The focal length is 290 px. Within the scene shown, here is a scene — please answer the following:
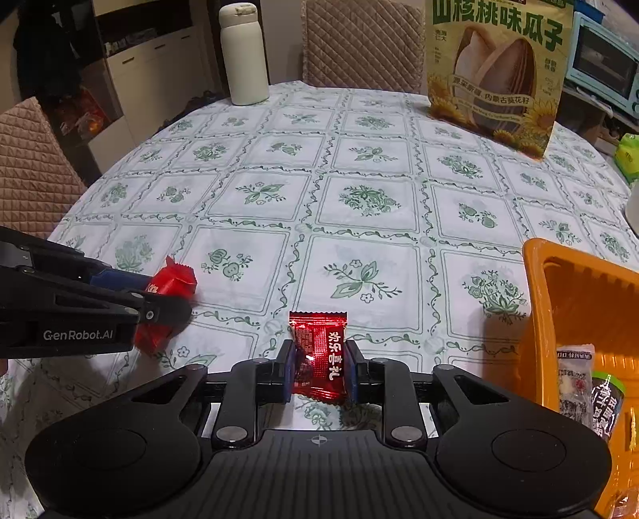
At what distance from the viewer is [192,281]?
0.183 metres

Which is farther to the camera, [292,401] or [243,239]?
[243,239]

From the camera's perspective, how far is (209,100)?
7.729ft

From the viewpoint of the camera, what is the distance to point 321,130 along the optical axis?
0.348m

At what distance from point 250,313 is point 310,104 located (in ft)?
1.190

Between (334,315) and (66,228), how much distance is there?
0.362 metres

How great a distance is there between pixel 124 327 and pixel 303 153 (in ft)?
0.883

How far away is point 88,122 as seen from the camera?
136.1 centimetres

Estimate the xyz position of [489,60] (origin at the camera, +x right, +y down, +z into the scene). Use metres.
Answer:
(0.213, -0.269, 0.252)

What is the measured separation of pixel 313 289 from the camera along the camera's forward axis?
20.1 cm

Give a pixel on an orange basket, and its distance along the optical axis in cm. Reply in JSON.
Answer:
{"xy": [535, 287], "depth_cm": 11.5}

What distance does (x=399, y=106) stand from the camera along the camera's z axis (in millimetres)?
400

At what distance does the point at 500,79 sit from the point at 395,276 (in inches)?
12.25

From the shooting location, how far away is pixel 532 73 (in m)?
0.230

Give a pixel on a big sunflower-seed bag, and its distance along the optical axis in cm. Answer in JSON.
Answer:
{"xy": [495, 68], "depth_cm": 25.7}

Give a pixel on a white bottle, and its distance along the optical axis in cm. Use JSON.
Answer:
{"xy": [244, 55], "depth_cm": 36.7}

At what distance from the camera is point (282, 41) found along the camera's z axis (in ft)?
3.237

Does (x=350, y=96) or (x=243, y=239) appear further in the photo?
(x=350, y=96)

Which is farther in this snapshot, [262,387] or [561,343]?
[561,343]

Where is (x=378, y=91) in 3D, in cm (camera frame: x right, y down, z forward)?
(10.5, -32.7, 44.9)
